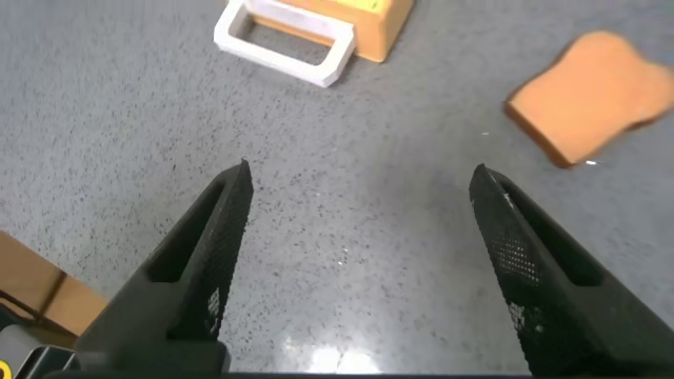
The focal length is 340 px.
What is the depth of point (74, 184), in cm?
39.9
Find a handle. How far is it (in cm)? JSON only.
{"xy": [284, 40], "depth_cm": 39.0}
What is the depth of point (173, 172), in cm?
37.8
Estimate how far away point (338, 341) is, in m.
0.309
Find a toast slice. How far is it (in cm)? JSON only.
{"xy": [590, 95], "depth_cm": 29.7}
